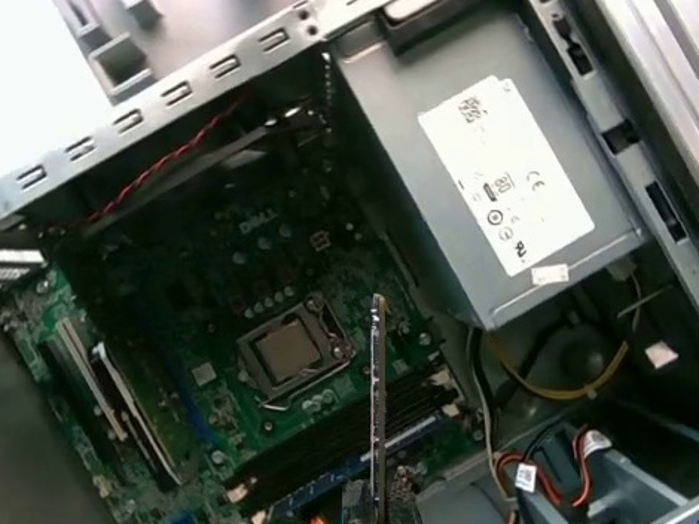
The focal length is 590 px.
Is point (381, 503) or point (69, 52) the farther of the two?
point (69, 52)

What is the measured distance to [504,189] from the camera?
0.821 feet

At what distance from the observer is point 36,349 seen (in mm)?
383

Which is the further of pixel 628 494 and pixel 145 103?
pixel 628 494

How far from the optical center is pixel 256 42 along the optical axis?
0.235 meters

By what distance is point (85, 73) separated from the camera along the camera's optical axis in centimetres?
40.0

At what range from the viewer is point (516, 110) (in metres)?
0.251

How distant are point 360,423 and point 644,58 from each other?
0.316 meters

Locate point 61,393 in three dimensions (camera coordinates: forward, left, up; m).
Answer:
(0.379, 0.188, -0.086)

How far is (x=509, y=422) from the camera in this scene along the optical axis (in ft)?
1.310

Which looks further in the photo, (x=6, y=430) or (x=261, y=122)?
(x=6, y=430)

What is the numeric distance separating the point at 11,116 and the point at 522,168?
1.128ft

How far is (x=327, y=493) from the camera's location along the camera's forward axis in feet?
1.217

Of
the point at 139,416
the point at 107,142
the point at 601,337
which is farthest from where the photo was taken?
the point at 601,337

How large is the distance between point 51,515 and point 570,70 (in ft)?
1.168

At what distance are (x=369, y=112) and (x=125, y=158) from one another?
10.2 cm

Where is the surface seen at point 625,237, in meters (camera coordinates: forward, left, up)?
(0.251, -0.117, 0.010)

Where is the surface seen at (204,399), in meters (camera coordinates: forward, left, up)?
(0.385, 0.095, -0.091)

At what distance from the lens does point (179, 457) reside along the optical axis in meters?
0.322

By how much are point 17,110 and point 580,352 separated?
418 millimetres

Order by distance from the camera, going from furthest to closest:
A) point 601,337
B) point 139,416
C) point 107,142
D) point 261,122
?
1. point 601,337
2. point 139,416
3. point 261,122
4. point 107,142

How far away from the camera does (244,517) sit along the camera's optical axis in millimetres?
368

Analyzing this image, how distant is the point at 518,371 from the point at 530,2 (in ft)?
0.797
